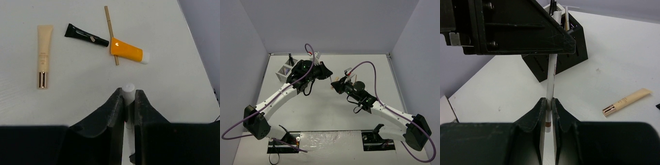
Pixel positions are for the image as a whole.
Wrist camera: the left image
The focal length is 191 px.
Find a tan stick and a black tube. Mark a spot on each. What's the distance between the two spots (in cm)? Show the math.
Tan stick: pixel (111, 34), depth ≈ 46.7 cm
Black tube: pixel (86, 35), depth ≈ 40.8 cm
Difference in the image plane ≈ 4.8 cm
Depth difference = 46.7 - 40.8 = 5.9 cm
Straight-line distance = √(difference in the image plane² + depth difference²) = √(4.8² + 5.9²) = 7.6 cm
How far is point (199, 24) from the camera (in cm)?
70.4
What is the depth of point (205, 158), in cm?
3.0
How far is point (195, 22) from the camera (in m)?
0.713
